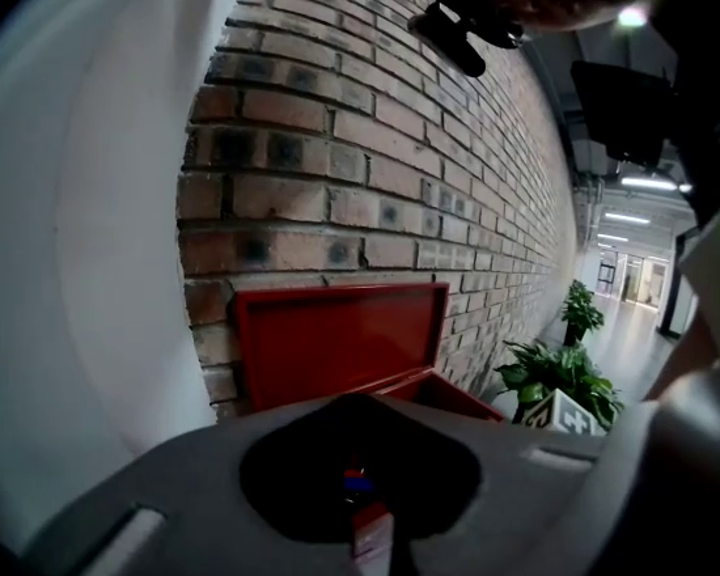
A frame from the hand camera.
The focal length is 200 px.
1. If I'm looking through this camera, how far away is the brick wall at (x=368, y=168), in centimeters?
27.7 cm
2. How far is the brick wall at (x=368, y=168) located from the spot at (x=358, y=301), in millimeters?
204 mm
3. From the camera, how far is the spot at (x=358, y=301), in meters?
0.291 m
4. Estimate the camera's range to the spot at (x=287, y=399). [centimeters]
25.8 cm
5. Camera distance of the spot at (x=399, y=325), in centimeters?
34.7 cm
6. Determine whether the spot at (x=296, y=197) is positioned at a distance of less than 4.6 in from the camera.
no
